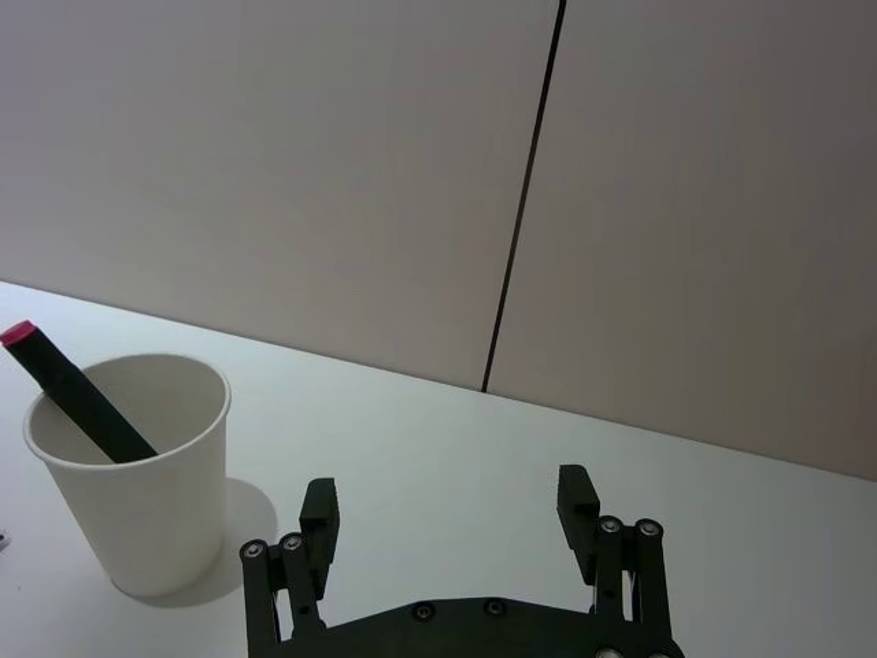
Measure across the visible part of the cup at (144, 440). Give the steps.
Real size ≈ 12.9 cm
Edge pixels: (97, 363), (214, 555)
Size in the image = √((214 − 97)² + (555 − 363)²) = 225 px
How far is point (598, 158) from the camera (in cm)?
37.4
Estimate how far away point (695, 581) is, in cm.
37.0
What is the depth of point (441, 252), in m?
0.44
